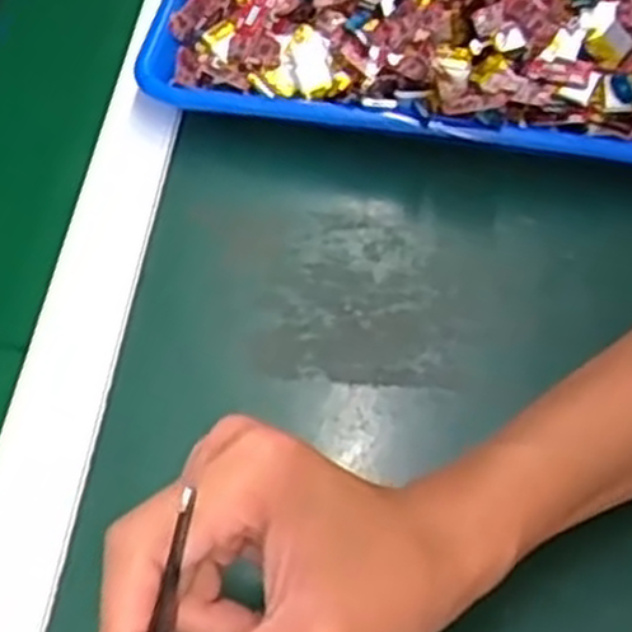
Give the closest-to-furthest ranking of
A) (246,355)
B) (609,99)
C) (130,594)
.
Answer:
(130,594), (246,355), (609,99)

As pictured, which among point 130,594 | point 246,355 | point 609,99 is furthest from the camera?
point 609,99

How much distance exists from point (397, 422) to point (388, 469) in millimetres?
21

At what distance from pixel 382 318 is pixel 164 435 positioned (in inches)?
4.45

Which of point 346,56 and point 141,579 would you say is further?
point 346,56

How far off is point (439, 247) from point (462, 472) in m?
0.170

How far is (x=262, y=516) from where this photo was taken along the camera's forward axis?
30.2 centimetres

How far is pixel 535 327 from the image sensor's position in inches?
18.94

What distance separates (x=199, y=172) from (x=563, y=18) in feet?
0.653

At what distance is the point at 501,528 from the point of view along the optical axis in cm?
34.5

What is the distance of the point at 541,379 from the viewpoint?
46.0 cm

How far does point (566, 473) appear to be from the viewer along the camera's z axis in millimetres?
360

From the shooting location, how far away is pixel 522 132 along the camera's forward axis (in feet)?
1.652

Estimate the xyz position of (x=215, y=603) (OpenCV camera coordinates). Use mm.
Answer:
(-32, 90, 329)

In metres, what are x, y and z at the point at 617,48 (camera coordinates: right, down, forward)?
(0.149, -0.132, 0.507)

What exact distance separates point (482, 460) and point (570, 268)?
0.567 feet

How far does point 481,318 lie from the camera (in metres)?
0.480

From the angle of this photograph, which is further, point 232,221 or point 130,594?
point 232,221

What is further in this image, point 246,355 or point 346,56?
point 346,56

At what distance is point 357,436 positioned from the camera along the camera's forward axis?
1.449 feet

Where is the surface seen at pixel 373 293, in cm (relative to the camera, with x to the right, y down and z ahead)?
(2.7, -1.1, 48.5)

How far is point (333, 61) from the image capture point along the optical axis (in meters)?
0.530

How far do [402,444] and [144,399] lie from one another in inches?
4.54
